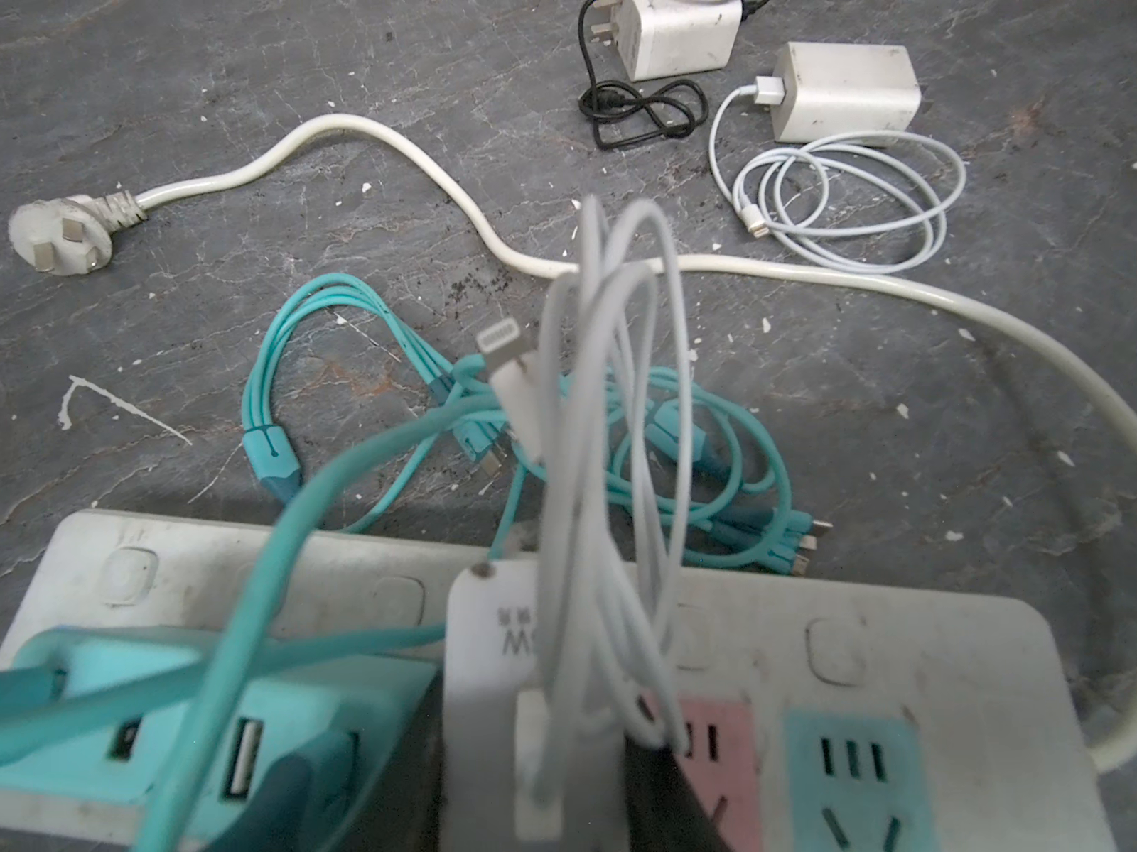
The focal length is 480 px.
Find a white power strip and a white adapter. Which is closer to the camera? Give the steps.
White power strip: pixel (929, 676), depth ≈ 12.6 cm
White adapter: pixel (853, 90), depth ≈ 23.1 cm
Comparison: 12.6 < 23.1
Closer: white power strip
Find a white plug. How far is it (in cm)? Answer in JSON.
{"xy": [62, 232], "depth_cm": 21.3}
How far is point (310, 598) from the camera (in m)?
0.14
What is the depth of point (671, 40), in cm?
25.7
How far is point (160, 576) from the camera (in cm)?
14.5
